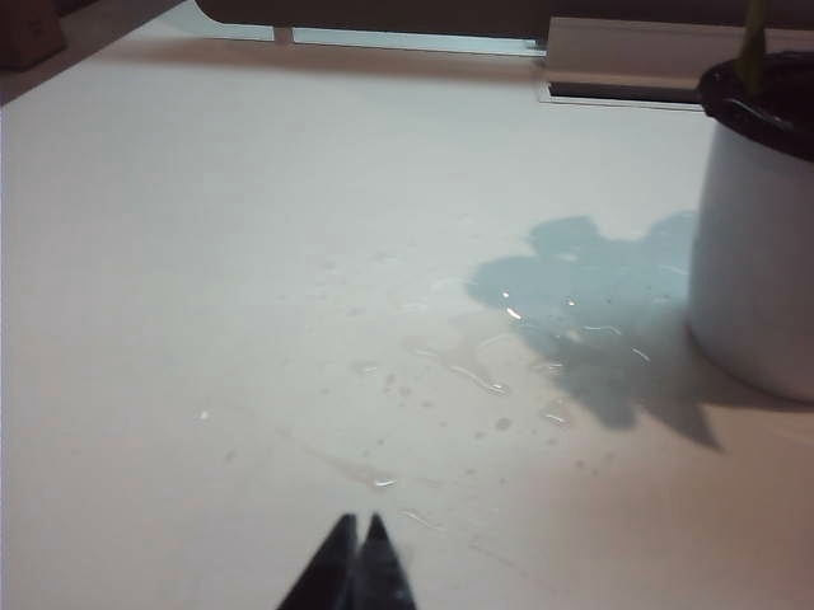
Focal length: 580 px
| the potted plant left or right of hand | right |
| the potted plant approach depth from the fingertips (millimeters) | 160 |
